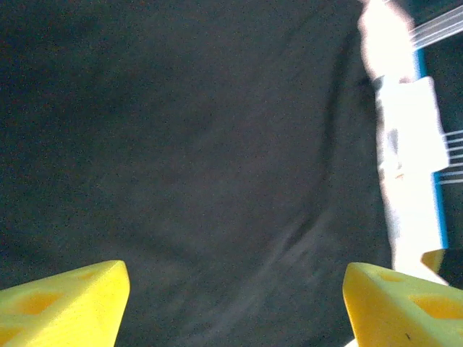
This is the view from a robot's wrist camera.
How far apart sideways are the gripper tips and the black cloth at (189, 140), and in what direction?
4.1 centimeters to the left
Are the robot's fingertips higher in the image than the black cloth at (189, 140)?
no
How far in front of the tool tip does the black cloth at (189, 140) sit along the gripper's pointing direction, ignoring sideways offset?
16.4 centimeters
